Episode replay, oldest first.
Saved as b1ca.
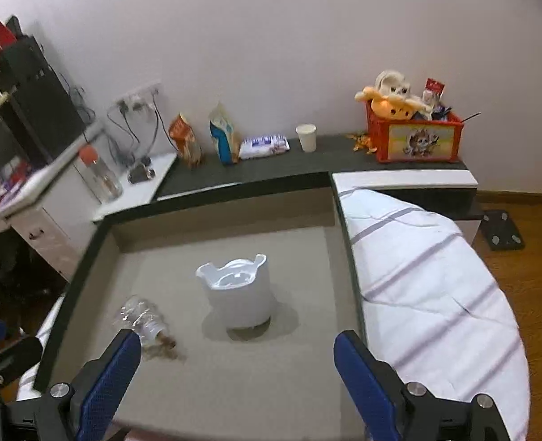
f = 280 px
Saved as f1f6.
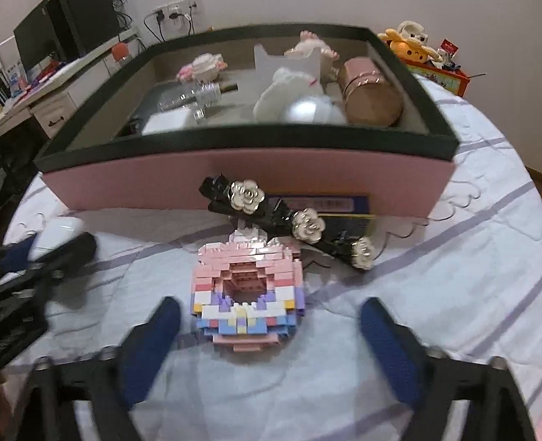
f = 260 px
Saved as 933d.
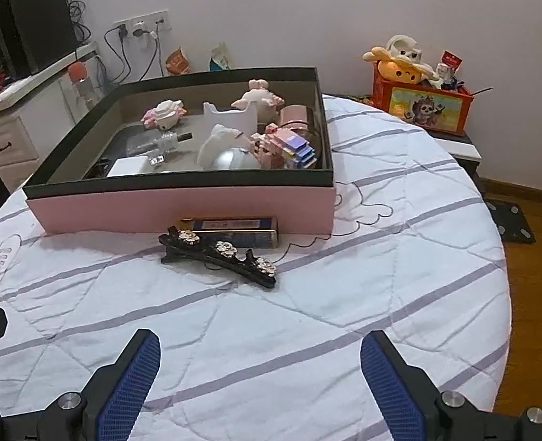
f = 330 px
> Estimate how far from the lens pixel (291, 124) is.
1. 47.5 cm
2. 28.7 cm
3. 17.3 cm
2
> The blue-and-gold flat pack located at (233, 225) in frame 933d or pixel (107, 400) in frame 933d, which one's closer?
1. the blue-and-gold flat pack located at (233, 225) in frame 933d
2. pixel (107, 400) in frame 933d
2
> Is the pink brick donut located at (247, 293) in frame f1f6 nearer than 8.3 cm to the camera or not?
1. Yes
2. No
2
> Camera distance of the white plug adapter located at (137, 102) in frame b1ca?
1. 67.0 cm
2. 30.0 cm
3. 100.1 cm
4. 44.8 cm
3
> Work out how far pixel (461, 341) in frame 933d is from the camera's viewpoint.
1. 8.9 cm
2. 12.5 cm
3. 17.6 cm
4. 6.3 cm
3
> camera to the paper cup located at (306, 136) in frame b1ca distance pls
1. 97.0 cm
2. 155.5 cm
1
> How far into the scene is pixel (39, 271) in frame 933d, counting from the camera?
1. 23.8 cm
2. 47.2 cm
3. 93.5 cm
1
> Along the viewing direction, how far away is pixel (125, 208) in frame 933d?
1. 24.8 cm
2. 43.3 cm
1
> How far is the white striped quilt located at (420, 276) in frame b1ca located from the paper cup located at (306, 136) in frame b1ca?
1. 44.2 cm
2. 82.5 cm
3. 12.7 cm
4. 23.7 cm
2
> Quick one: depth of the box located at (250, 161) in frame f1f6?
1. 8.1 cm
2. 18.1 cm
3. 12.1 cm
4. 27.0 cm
3
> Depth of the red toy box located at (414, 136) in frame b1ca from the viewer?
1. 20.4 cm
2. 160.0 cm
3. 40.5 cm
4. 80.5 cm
4
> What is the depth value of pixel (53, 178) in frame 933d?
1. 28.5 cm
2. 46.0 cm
1
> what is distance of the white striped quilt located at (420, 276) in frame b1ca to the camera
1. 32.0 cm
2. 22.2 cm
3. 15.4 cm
2
